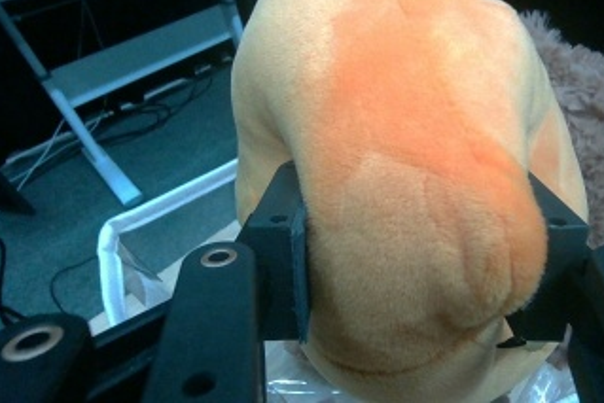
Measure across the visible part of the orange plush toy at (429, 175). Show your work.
True size ≈ 10.9 cm
Edge pixels: (237, 175), (580, 175)
Apparent size = 580 − 237 = 343 px
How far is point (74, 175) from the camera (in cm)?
161.0
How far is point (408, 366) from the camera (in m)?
0.08
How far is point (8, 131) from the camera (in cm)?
156.1
